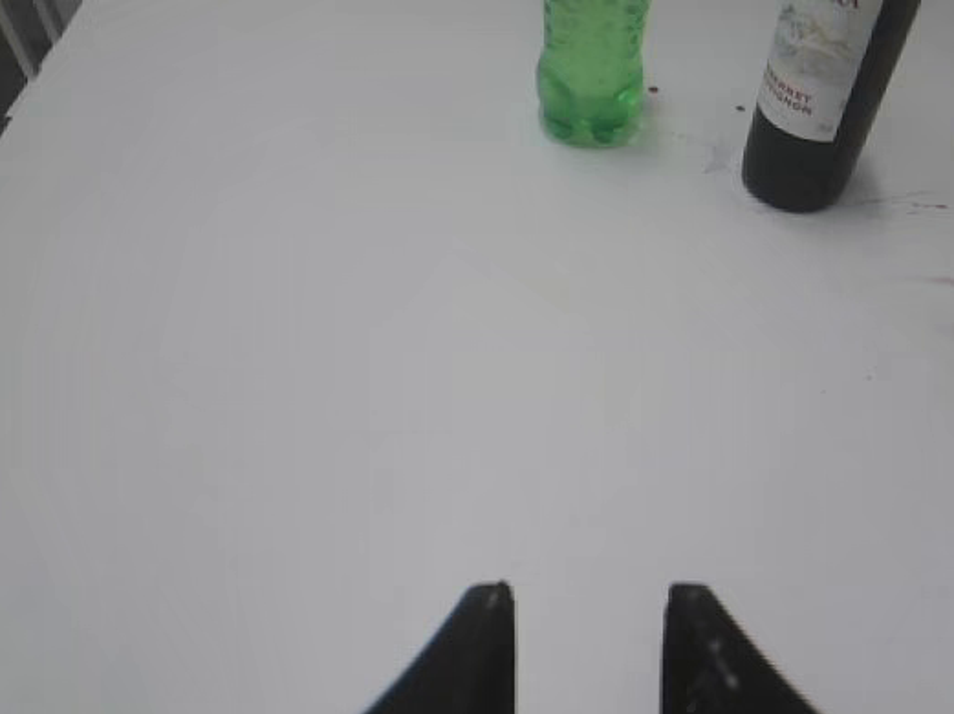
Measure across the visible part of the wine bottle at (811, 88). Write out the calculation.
Real size ≈ 5.7 cm
Endpoints: (766, 71), (875, 114)
Size in the image = √((875 − 766)² + (114 − 71)²) = 117 px
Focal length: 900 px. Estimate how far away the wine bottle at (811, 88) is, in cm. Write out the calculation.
Depth = focal length × real size ÷ size in the image = 900 × 5.7 ÷ 117 = 43.8 cm
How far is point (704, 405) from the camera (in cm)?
39.9
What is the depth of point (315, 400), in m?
0.385
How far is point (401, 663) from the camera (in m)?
0.313
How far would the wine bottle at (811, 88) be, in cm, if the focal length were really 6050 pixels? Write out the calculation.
Depth = focal length × real size ÷ size in the image = 6050 × 5.7 ÷ 117 = 294.7 cm
